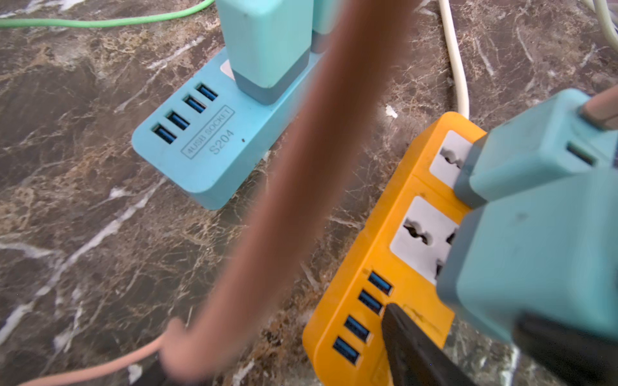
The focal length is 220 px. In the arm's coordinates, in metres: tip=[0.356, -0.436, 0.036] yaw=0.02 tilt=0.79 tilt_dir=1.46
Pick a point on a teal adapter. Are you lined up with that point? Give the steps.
Teal adapter: pixel (546, 145)
Going straight down, the gripper lands at: (296, 303)
Error right in the image ≈ 0.086 m
Error up in the image ≈ 0.058 m
Image right, in the arm's axes = (cos(yaw), sin(yaw)) = (cos(0.02), sin(0.02)) = (1.000, 0.020)
Image up, in the arm's axes = (-sin(yaw), cos(yaw)) = (-0.020, 1.000)
Move = error right × image right + error up × image up = 0.086 × (1.000, 0.020) + 0.058 × (-0.020, 1.000) = (0.085, 0.060) m
New position = tip + move = (0.356, -0.436) + (0.085, 0.060) = (0.441, -0.376) m
Distance to move = √(0.085² + 0.060²) = 0.104 m
Lined up (within 0.02 m)? 0.104 ≥ 0.02, so no
